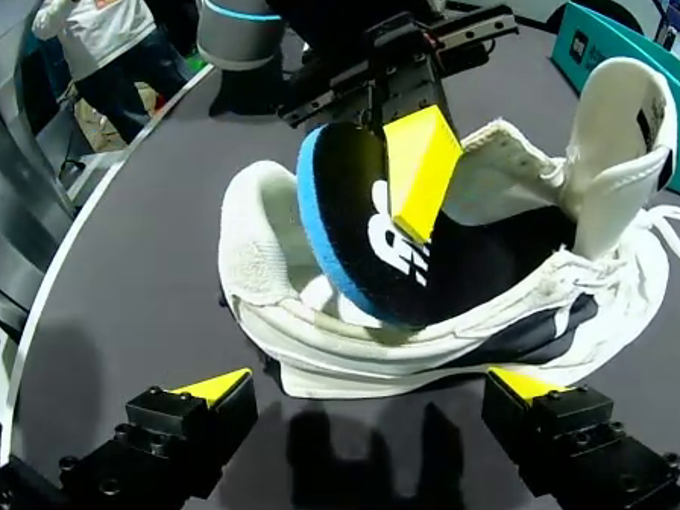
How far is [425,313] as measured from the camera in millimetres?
96

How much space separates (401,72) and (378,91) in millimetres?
18

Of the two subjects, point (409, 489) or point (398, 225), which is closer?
point (398, 225)

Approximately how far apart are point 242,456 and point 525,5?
2763 mm

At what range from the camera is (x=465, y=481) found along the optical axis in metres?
0.14

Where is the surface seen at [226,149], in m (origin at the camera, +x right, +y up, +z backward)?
(-0.121, 0.111, -0.314)

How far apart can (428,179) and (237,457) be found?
7.01 inches

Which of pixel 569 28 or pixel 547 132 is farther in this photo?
pixel 569 28

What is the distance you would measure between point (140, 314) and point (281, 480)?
6.28 inches

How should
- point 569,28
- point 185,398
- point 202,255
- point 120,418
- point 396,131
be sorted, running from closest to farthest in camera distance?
point 185,398 → point 396,131 → point 120,418 → point 202,255 → point 569,28

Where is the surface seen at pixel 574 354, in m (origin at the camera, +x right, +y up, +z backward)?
(0.122, -0.053, -0.131)

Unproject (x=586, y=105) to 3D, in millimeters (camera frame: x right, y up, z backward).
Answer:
(91, 58, -85)

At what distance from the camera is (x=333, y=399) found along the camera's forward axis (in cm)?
17.2

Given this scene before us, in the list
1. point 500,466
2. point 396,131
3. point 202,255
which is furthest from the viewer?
point 202,255

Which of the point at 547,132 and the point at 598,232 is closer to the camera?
the point at 598,232

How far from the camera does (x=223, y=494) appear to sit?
142mm

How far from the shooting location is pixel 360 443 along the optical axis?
156 millimetres

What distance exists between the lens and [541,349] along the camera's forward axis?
0.420ft

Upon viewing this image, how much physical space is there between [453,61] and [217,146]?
266 millimetres

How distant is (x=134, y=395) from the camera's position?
7.02 inches

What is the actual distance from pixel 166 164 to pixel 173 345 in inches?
8.48

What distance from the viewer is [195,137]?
33.8cm

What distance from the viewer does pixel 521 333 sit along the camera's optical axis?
0.11m
